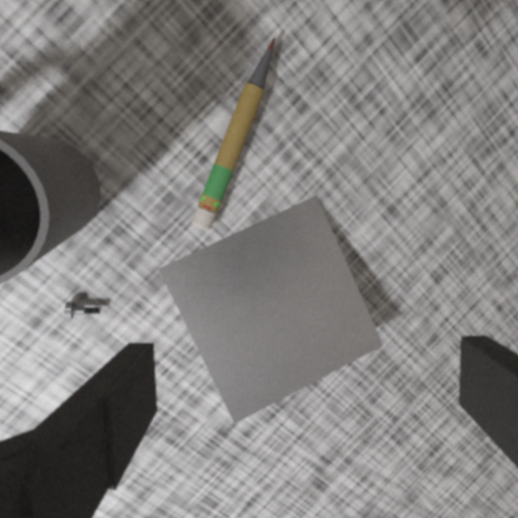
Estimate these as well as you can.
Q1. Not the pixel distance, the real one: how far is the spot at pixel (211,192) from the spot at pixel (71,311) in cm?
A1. 12cm

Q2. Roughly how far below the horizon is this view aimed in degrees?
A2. 72°

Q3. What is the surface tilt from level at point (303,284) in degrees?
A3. 11°

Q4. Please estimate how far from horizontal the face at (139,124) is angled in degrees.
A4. 0°

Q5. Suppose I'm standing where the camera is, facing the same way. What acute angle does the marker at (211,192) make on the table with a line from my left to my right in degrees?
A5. 67°

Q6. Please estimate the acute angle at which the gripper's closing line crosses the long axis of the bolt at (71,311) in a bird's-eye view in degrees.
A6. 6°

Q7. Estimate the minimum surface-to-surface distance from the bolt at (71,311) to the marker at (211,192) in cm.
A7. 8cm

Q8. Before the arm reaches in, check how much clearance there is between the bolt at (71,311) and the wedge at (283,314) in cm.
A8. 5cm

